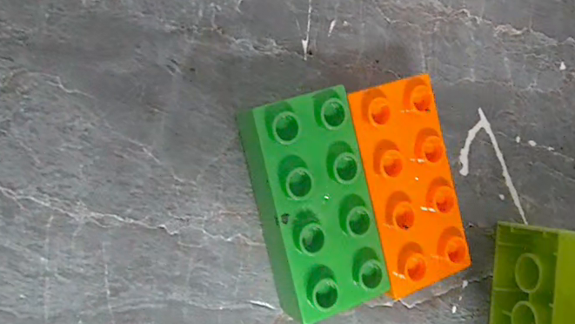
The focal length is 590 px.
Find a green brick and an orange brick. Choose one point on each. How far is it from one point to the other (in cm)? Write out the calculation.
Green brick: pixel (295, 135), depth ~ 17.4 cm
Orange brick: pixel (394, 113), depth ~ 19.0 cm
Difference across the image ~ 3.3 cm
Depth difference = 19.0 - 17.4 = 1.6 cm
Total distance = sqrt(difference across the image**2 + depth difference**2) = sqrt(3.3**2 + 1.6**2) = 3.7 cm
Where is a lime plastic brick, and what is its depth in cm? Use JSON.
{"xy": [544, 291], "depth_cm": 20.2}
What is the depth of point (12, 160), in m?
0.166
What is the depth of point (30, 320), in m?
0.166
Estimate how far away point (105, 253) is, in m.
0.174
